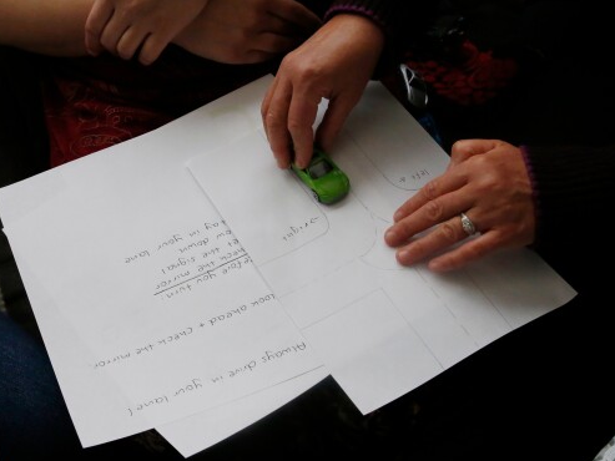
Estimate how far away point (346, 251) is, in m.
0.69
